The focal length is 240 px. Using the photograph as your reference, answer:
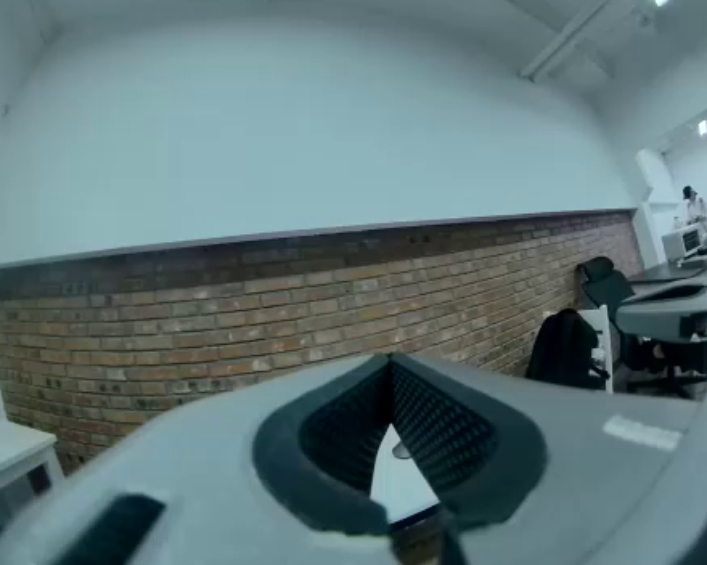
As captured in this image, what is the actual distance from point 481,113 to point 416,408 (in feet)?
5.472

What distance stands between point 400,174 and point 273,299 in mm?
737

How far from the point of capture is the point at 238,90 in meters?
0.819

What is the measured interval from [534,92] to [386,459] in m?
2.647

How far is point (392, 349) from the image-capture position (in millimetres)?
1018

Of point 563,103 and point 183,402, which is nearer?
point 183,402

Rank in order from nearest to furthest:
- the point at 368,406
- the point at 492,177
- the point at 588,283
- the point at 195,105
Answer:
the point at 368,406
the point at 195,105
the point at 492,177
the point at 588,283

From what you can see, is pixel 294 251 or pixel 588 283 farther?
pixel 588 283

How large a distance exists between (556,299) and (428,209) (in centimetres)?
112.8

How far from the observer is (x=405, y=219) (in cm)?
93.9

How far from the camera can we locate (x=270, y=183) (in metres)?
0.829

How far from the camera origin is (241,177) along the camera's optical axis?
0.806 m

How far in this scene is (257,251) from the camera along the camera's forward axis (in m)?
0.941

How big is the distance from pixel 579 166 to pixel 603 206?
430 millimetres

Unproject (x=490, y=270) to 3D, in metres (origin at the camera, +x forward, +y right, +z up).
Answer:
(1.172, 0.727, 0.047)

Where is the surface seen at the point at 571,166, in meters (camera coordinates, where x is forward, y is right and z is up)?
(1.320, 1.710, 0.858)

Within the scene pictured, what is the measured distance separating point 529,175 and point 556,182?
1.058 feet

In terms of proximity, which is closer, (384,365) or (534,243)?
(384,365)

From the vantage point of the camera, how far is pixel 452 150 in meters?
1.037

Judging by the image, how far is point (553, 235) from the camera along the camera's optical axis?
132.9cm

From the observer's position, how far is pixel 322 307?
0.975 meters

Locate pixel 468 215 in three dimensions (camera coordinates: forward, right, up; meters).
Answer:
(1.012, 0.531, 0.299)

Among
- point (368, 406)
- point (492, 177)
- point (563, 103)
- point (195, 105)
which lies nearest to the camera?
point (368, 406)
